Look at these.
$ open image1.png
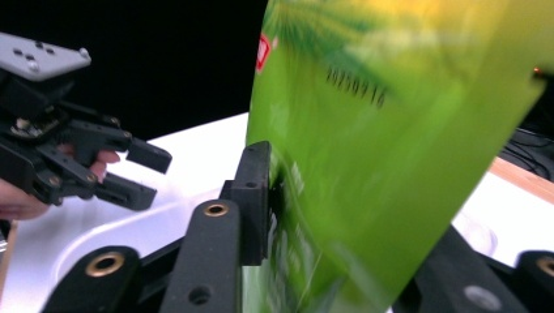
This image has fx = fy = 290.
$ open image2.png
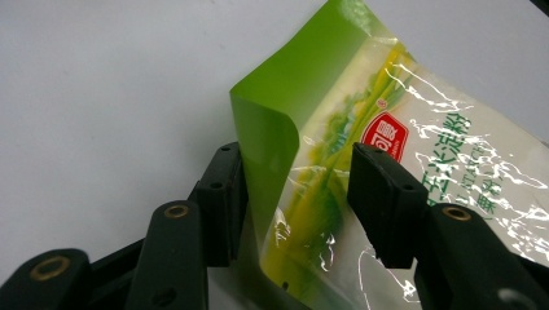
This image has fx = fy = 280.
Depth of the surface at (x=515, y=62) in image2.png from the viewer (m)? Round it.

0.24

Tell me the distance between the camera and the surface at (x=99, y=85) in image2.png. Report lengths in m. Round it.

0.12

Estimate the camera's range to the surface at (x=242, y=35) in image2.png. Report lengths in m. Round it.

0.15

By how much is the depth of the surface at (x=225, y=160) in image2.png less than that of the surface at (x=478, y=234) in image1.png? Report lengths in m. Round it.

0.08

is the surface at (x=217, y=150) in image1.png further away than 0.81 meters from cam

No

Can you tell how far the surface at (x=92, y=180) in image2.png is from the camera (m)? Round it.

0.11

